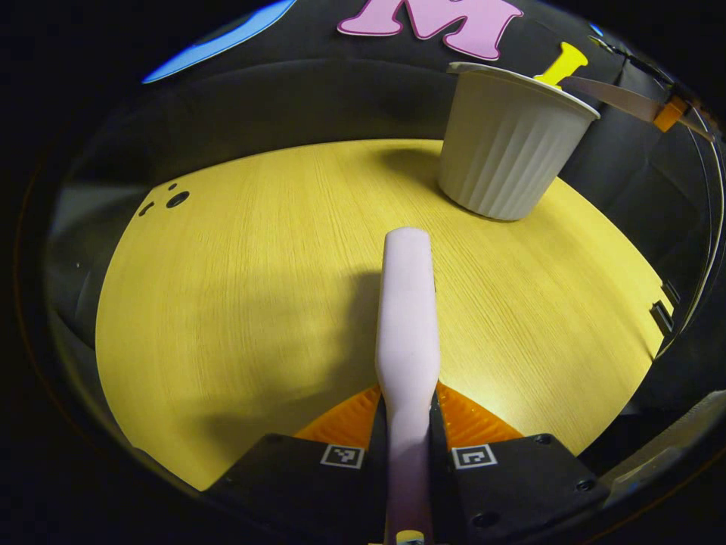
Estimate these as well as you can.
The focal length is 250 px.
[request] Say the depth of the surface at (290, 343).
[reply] ~21.0 cm
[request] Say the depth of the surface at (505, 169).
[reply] ~23.7 cm
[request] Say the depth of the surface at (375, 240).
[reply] ~29.2 cm
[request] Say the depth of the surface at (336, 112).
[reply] ~36.4 cm
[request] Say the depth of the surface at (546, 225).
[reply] ~32.8 cm
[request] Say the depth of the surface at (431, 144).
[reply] ~48.9 cm
